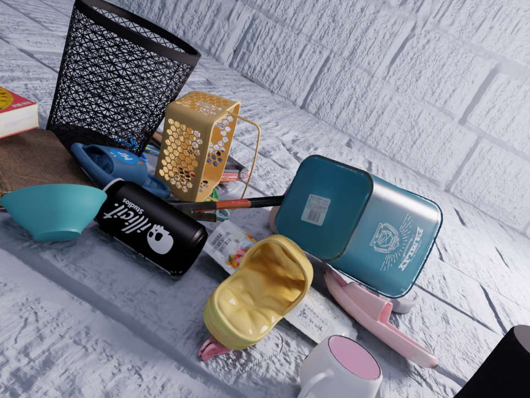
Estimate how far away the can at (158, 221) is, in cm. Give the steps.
Opposite edges: (103, 188), (201, 251)
True span parallel to the image plane ≈ 16.0 cm
Apparent span = sqrt((201 - 103)^2 + (251 - 188)^2) = 117 px
Focal length ≈ 510 px
Distance from the camera = focal length * true span / apparent span = 510 * 16.0 / 117 = 69.7 cm
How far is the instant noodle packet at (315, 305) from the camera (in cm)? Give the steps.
Opposite edges: (216, 227), (355, 339)
True span parallel to the image plane ≈ 27.4 cm
Apparent span = sqrt((355 - 216)^2 + (339 - 227)^2) = 179 px
Distance from the camera = focal length * true span / apparent span = 510 * 27.4 / 179 = 78.1 cm
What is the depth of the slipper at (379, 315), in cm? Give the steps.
Opposite edges: (324, 272), (438, 363)
True span parallel to the image plane ≈ 23.4 cm
Apparent span = sqrt((438 - 324)^2 + (363 - 272)^2) = 146 px
Distance from the camera = focal length * true span / apparent span = 510 * 23.4 / 146 = 81.7 cm
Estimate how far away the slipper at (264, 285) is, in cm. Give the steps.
Opposite edges: (212, 336), (301, 248)
True span parallel to the image plane ≈ 16.5 cm
Apparent span = sqrt((301 - 212)^2 + (336 - 248)^2) = 125 px
Distance from the camera = focal length * true span / apparent span = 510 * 16.5 / 125 = 67.3 cm
